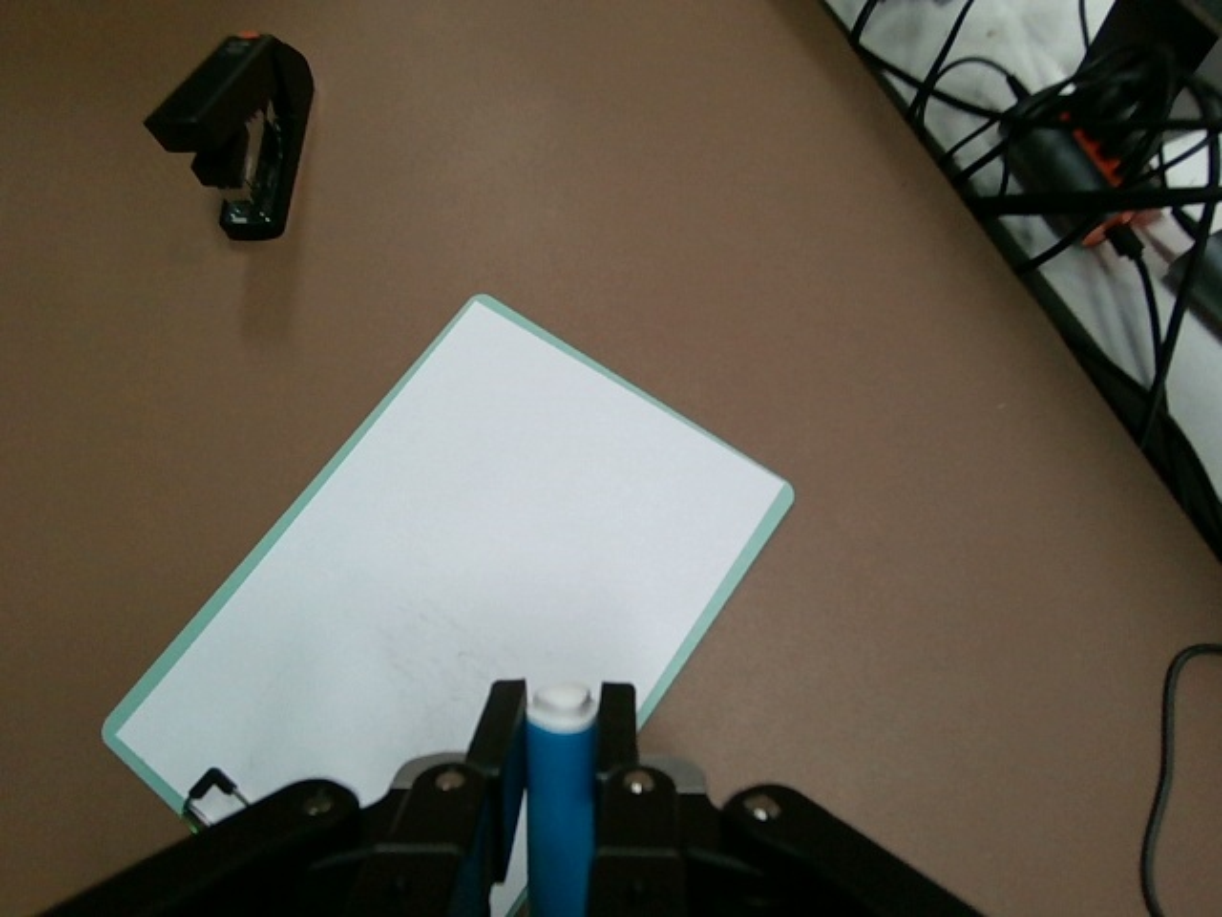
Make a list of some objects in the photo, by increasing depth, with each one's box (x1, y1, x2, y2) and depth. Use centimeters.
1. black cable: [1140, 644, 1222, 917], 32.8 cm
2. black cable: [962, 185, 1222, 218], 39.0 cm
3. white clipboard: [103, 296, 792, 810], 39.6 cm
4. black stapler: [145, 32, 313, 241], 43.2 cm
5. black cable: [905, 0, 976, 126], 47.4 cm

